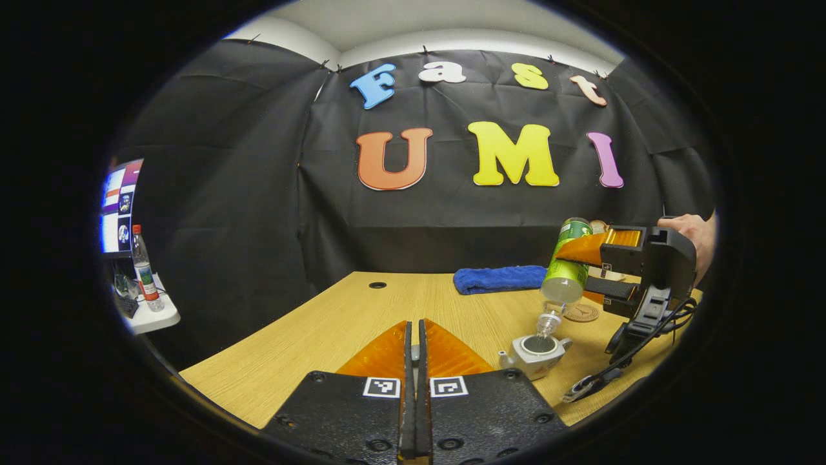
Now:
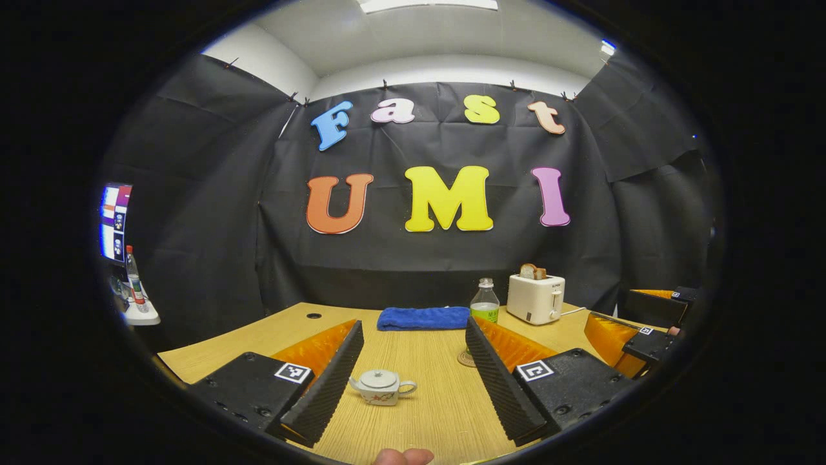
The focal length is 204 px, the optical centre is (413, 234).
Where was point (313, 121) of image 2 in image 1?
[353, 83]
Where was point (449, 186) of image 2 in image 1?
[514, 141]
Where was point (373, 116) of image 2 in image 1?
[421, 76]
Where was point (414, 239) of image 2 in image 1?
[483, 193]
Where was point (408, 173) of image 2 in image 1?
[471, 127]
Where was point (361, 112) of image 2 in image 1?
[405, 73]
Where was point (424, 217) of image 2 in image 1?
[492, 171]
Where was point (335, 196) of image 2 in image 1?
[391, 150]
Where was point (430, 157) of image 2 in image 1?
[490, 113]
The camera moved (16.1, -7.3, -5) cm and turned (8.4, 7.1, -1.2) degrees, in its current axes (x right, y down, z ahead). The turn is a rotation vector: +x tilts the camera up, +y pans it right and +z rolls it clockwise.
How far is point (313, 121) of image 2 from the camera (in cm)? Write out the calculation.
In image 1: (353, 83)
Lens distortion: too large to triangulate
Depth ≈ 89.5 cm
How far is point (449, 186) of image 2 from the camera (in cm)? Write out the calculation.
In image 1: (514, 141)
Lens distortion: too large to triangulate
Depth ≈ 76.3 cm
